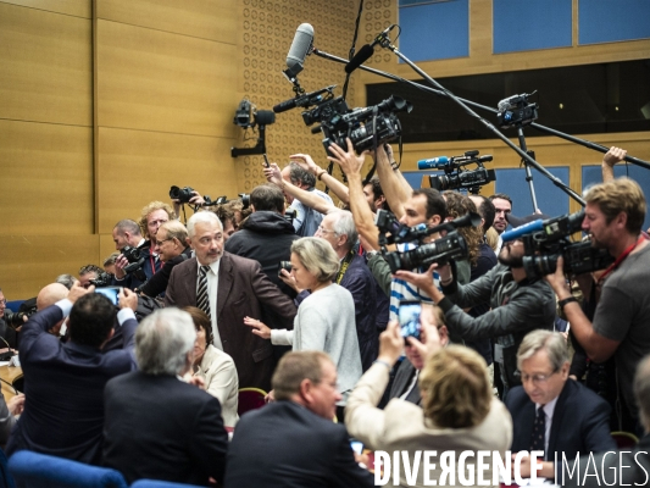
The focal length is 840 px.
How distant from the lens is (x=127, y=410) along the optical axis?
2608 mm

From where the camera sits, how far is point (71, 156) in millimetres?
7517

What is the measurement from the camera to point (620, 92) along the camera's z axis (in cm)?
873

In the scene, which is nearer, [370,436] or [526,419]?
[370,436]

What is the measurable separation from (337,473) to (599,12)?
7.68m

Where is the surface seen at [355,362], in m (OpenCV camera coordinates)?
(0.13, 0.52, 3.68)

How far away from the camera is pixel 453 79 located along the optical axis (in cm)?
962

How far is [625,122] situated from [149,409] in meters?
7.38

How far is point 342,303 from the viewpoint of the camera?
3611 millimetres

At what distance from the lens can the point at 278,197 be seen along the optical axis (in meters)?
4.68

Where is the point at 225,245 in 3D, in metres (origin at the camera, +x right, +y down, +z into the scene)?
(-0.57, 0.01, 4.73)

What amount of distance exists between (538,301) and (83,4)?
5.94m

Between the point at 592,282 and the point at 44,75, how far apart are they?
565cm

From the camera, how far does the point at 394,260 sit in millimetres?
3008

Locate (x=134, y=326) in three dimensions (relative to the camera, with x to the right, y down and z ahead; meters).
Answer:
(-0.75, 0.32, 3.30)

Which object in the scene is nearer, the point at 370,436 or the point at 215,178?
the point at 370,436

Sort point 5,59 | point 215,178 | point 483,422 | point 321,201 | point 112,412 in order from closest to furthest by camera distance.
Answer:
1. point 483,422
2. point 112,412
3. point 321,201
4. point 5,59
5. point 215,178

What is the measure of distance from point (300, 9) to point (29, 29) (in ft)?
11.0

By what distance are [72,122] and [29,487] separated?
213 inches

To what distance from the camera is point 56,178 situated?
7400 mm

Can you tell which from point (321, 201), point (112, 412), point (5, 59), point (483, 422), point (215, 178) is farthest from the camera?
point (215, 178)

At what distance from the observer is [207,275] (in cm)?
423

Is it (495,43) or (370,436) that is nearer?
(370,436)
